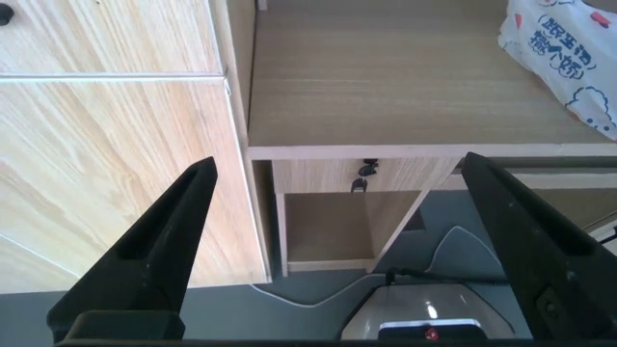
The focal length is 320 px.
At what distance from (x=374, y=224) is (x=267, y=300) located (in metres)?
0.407

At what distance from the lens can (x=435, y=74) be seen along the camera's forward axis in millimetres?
527

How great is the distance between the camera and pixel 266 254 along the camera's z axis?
76.9cm

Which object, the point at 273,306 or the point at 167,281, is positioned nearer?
the point at 167,281

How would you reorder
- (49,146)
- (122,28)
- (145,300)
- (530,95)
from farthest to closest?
(530,95), (49,146), (122,28), (145,300)

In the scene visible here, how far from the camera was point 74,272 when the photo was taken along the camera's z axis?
74.6 centimetres

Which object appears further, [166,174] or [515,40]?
[515,40]

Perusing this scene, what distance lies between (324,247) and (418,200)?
387mm

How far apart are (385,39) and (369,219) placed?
562 millimetres

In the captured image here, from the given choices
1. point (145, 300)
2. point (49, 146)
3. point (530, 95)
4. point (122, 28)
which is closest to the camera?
point (145, 300)

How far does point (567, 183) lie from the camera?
60.1 cm

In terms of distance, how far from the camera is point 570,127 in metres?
0.480

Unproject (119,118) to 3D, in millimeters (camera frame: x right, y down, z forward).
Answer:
(-211, -67, 352)

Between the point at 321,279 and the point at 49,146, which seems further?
the point at 321,279

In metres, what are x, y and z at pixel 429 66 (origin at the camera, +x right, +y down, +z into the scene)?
(0.209, -0.192, 0.538)

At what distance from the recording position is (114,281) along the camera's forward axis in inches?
2.93

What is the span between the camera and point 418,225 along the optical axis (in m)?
1.176

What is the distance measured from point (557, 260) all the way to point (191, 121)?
1.188ft

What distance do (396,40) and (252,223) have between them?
432 mm

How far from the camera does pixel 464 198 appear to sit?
50.59 inches

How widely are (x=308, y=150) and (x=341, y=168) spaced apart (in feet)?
0.251

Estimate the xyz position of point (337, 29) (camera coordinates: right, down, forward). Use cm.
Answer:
(5.7, -27.6, 58.3)

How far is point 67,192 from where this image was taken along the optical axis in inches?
18.10
